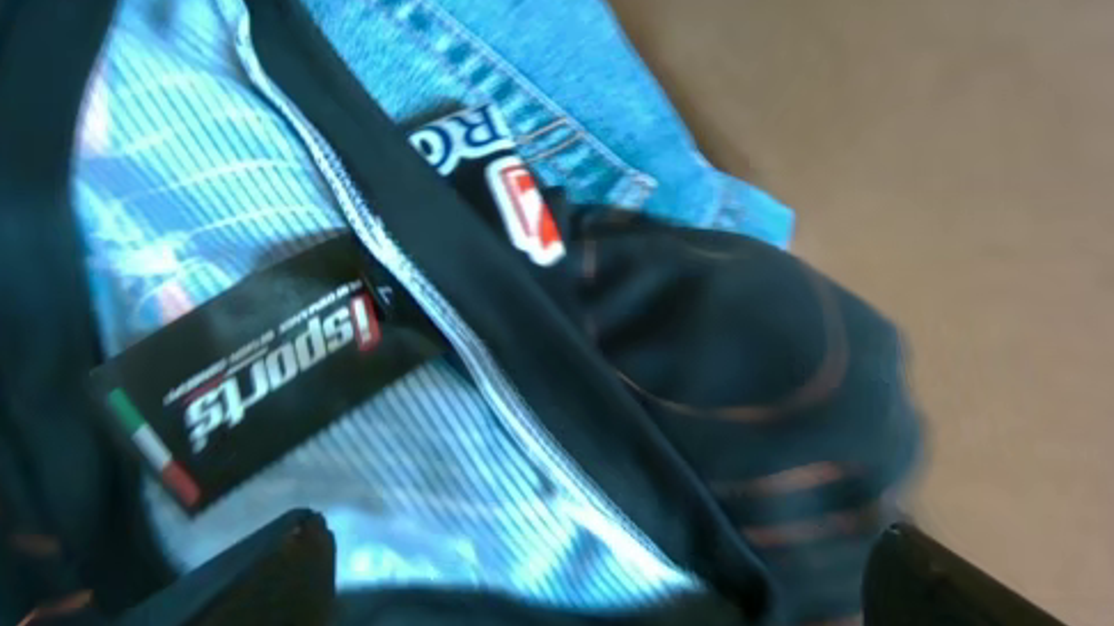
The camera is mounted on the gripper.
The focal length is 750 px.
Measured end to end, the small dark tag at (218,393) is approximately 5.0 cm.
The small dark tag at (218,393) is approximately 2.9 cm in width.
